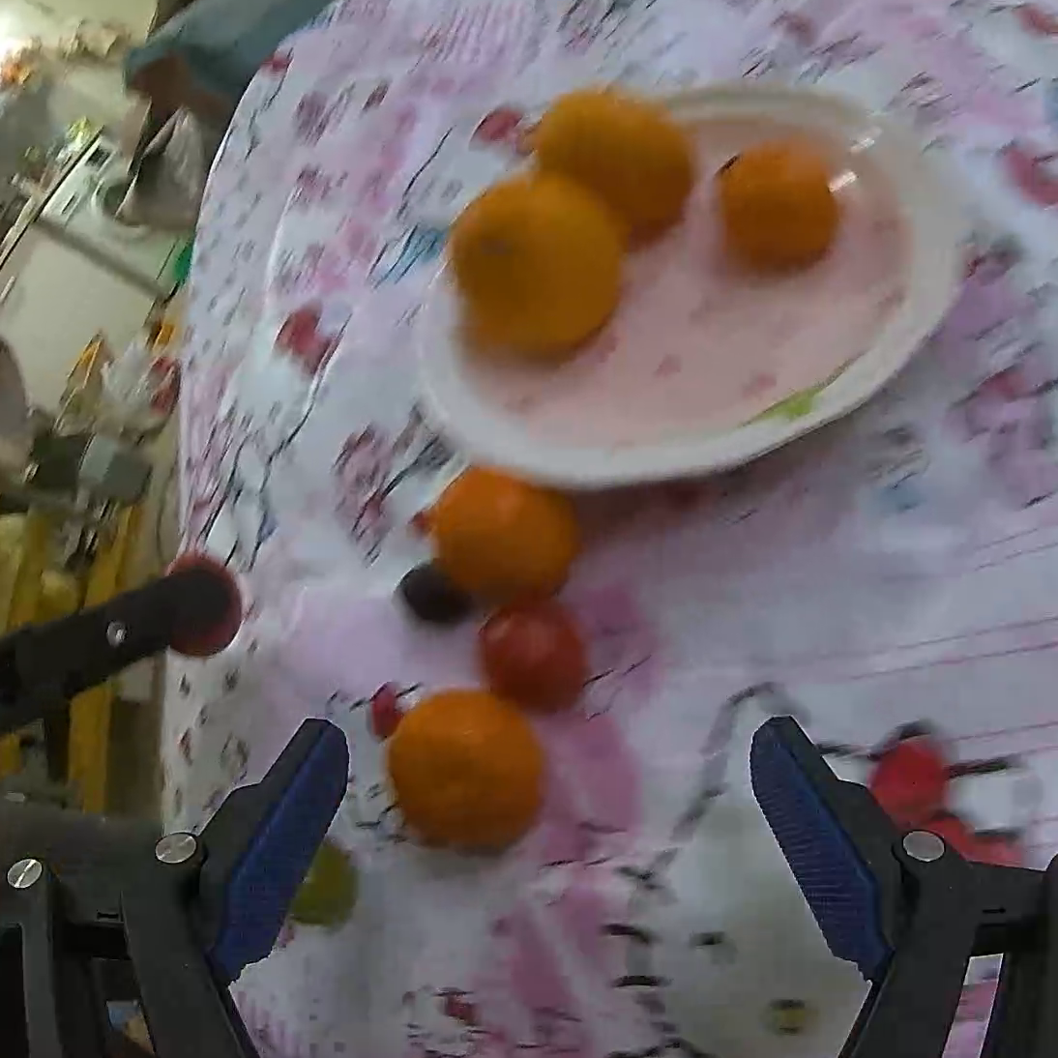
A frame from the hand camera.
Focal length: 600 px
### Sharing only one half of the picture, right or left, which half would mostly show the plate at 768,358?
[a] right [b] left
a

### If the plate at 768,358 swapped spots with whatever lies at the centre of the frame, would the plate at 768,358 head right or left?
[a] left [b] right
a

